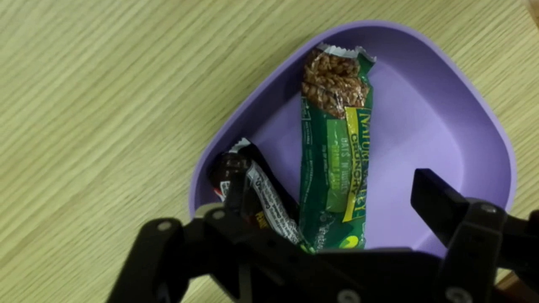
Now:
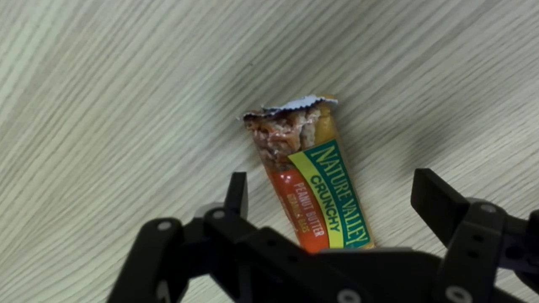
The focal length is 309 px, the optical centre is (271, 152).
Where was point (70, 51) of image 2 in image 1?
out of view
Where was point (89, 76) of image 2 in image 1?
out of view
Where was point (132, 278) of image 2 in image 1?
on the gripper
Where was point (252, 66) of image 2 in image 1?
out of view
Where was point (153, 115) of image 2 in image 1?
out of view
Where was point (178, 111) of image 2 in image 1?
out of view
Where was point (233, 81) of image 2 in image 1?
out of view
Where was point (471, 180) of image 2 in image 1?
out of view
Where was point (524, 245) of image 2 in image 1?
on the gripper
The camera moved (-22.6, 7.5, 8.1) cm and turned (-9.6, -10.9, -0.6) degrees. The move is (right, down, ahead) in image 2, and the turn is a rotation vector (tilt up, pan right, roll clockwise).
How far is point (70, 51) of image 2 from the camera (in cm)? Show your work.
Match in image 1: out of view, so can't triangulate
Estimated depth ~ 16.1 cm
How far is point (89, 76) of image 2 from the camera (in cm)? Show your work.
Match in image 1: out of view, so can't triangulate
Estimated depth ~ 16.6 cm
